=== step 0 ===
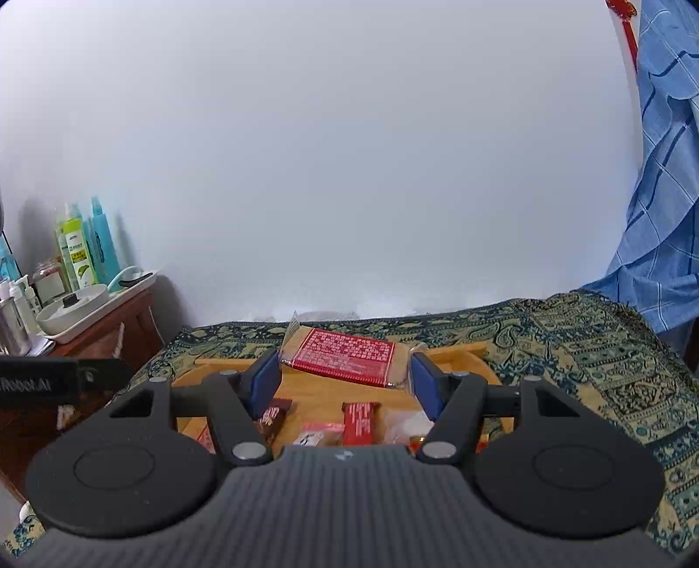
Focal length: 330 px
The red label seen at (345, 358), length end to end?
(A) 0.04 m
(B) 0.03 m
(A)

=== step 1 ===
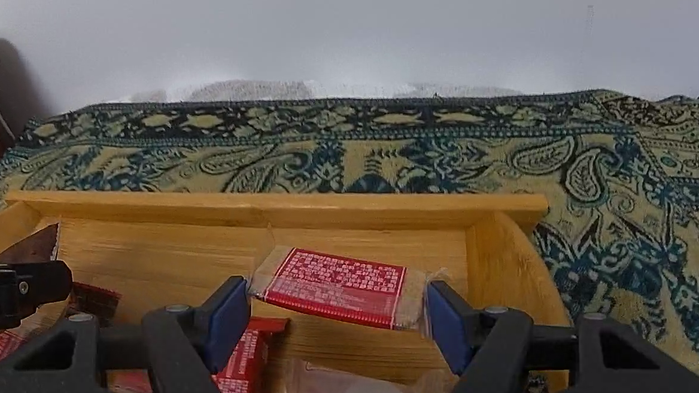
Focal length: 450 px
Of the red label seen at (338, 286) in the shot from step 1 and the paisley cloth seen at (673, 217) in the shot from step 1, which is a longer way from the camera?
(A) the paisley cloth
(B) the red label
(A)

